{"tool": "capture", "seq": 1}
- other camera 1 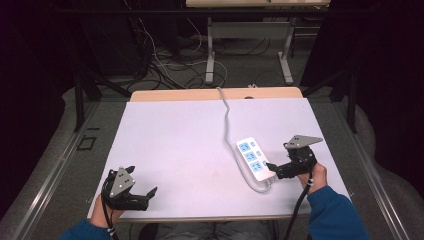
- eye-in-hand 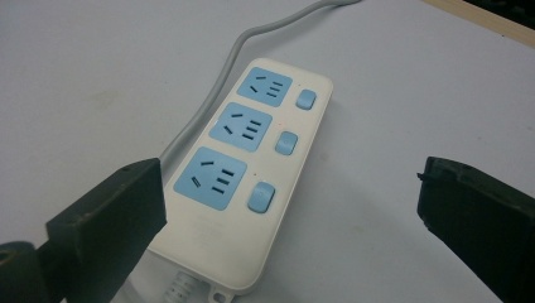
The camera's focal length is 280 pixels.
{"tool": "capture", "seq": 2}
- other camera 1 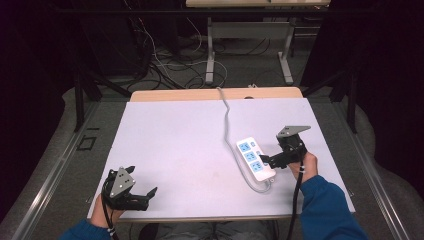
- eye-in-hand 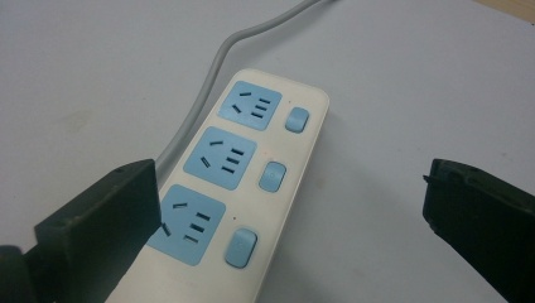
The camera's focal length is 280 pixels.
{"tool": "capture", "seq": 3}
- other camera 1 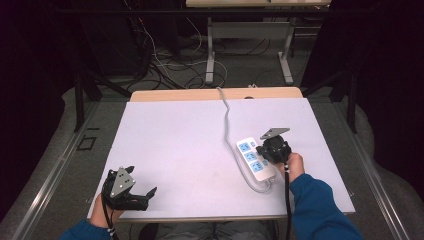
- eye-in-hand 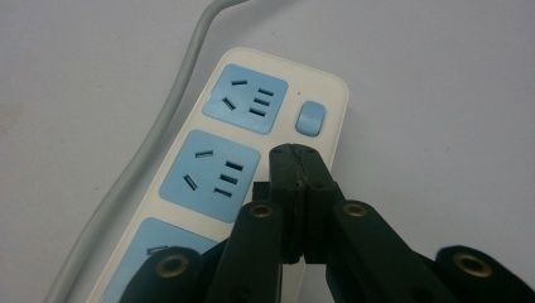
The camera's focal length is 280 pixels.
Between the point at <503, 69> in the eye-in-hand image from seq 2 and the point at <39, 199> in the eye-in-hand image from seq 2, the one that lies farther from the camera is the point at <503, 69> in the eye-in-hand image from seq 2.
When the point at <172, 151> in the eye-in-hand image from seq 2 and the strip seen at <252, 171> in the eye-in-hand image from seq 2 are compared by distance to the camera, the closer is the strip seen at <252, 171> in the eye-in-hand image from seq 2.
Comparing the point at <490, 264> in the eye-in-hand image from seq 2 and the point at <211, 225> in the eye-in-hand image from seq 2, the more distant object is the point at <211, 225> in the eye-in-hand image from seq 2.
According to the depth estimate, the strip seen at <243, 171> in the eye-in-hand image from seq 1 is 16.7 centimetres from the camera.
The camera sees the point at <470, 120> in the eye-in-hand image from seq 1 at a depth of 23.8 centimetres.
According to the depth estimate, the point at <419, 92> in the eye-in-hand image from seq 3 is 18.1 centimetres from the camera.
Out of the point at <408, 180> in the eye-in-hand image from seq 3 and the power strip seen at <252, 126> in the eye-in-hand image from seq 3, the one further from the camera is the point at <408, 180> in the eye-in-hand image from seq 3.
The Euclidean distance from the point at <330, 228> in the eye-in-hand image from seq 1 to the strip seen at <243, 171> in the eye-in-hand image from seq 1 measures 6.9 centimetres.
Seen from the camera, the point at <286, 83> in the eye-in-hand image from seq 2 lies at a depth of 19.0 centimetres.
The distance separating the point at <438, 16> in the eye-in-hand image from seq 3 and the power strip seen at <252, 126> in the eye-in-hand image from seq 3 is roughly 19.3 centimetres.
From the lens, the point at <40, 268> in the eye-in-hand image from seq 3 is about 12.2 centimetres away.
